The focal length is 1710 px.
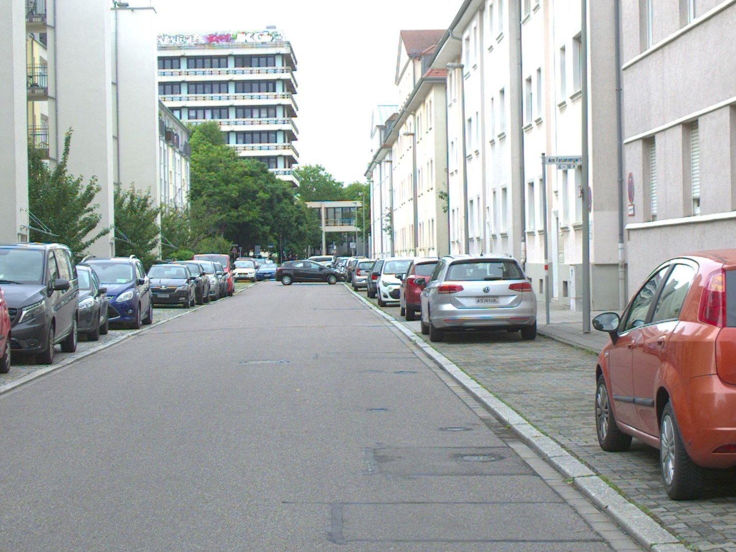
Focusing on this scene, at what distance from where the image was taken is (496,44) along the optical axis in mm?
60173

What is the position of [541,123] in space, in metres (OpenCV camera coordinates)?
(5.14, -4.47, 50.69)

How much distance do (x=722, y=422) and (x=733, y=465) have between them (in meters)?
0.28

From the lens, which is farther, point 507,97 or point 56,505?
point 507,97

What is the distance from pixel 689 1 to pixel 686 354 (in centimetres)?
1881

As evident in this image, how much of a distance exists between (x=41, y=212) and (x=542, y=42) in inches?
652

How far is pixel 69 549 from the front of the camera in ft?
29.6

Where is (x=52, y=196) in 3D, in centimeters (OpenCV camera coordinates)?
(-1143, -287, 6176)

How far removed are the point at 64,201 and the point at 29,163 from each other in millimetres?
9245

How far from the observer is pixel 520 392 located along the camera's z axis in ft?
60.8

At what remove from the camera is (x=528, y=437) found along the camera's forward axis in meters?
14.4

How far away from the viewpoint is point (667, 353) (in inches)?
417

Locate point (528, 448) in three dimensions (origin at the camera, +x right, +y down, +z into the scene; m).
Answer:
(1.28, 1.37, 13.72)

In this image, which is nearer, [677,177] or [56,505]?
[56,505]

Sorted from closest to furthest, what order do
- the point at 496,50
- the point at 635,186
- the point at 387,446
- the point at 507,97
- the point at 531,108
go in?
the point at 387,446
the point at 635,186
the point at 531,108
the point at 507,97
the point at 496,50

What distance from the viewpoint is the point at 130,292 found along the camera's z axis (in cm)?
3829

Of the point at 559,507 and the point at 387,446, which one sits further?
the point at 387,446

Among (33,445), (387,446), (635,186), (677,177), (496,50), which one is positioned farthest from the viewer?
(496,50)

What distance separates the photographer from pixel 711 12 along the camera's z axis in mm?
27507

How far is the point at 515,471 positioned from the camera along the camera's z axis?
12.2 metres

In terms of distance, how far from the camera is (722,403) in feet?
31.7

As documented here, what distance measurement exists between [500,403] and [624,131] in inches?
868

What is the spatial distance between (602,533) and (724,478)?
0.95 meters
